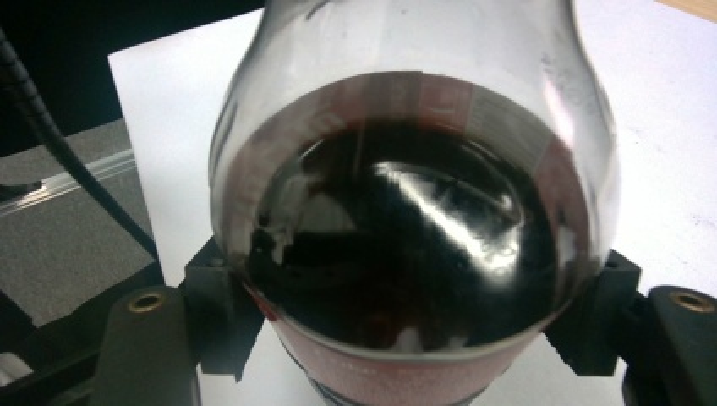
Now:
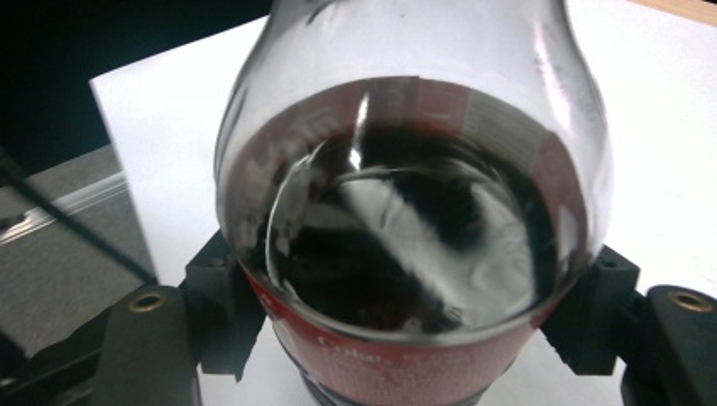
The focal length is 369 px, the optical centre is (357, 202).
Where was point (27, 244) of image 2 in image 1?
[42, 211]
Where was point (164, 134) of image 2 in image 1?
[178, 117]
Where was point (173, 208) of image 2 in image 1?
[181, 194]
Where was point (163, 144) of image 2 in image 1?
[175, 127]
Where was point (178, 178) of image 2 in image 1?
[188, 163]
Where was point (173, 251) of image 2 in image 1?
[178, 238]
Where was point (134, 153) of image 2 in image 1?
[146, 134]
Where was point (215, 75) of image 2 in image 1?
[233, 59]
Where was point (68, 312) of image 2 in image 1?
[77, 281]
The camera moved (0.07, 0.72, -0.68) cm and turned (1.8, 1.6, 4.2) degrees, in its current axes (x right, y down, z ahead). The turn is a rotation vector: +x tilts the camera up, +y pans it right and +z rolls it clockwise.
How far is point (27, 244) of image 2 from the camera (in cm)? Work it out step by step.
In image 1: (42, 211)
Lens distortion: small
Corrected for the turn = (42, 211) rotated by (-1.8, -1.6, -4.2) degrees = (25, 247)
Shift in y = 247 − 244 = 3 px, too small to triangulate
Depth by eye ≈ 94.3 cm
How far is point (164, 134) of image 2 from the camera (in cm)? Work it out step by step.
In image 1: (178, 117)
Lens distortion: small
Corrected for the turn = (178, 117) rotated by (-1.8, -1.6, -4.2) degrees = (161, 142)
Shift in y = 142 − 134 = 8 px, too small to triangulate
Depth by eye ≈ 30.6 cm
